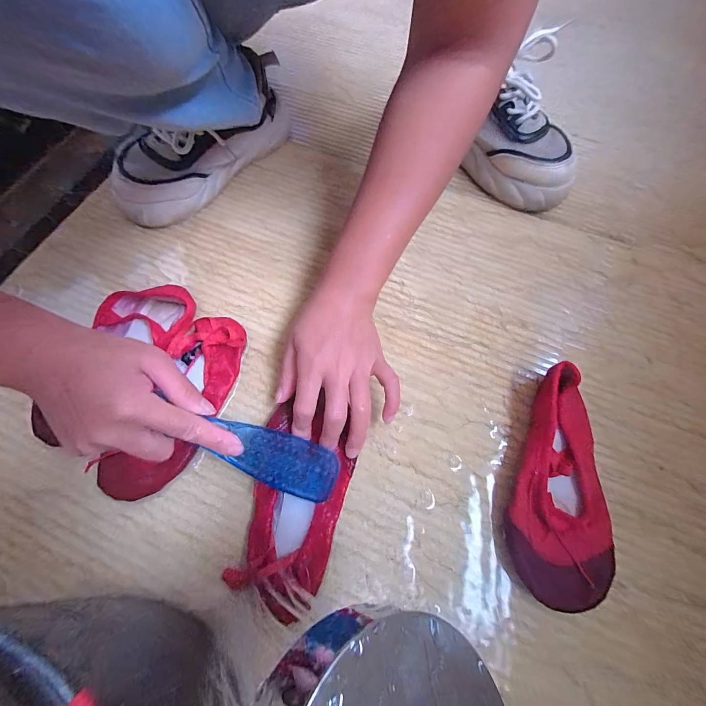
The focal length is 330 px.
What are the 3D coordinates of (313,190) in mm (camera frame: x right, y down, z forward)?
(-50, -206, 425)

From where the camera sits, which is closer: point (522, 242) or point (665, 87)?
point (522, 242)

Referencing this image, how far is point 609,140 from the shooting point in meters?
0.483

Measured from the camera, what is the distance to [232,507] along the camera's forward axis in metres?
0.279

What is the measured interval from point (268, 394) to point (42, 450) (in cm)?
20.5

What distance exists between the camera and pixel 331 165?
0.439 m

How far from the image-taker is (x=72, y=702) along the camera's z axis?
0.316 feet

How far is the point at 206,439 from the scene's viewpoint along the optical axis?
242 millimetres

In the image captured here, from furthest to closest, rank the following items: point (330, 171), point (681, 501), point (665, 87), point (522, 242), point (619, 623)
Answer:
point (665, 87), point (330, 171), point (522, 242), point (681, 501), point (619, 623)

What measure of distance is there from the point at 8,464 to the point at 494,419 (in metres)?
0.437

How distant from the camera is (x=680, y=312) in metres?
0.343

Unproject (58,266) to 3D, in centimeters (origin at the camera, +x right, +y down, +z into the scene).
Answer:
(-32.8, -9.7, 37.2)

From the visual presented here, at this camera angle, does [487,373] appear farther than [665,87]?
No

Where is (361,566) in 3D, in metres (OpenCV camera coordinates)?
(0.007, 0.169, 0.264)

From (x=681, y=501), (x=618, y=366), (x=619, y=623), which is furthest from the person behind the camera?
(x=618, y=366)

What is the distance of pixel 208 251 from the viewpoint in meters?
0.384

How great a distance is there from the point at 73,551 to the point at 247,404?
0.175 m

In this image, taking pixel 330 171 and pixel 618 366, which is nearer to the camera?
pixel 618 366

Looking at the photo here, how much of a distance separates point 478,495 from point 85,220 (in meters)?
0.523

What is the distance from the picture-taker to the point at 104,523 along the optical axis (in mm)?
276

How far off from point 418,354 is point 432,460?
0.101 meters

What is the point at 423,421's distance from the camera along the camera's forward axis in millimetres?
307

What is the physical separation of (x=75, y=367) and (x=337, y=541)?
0.738ft
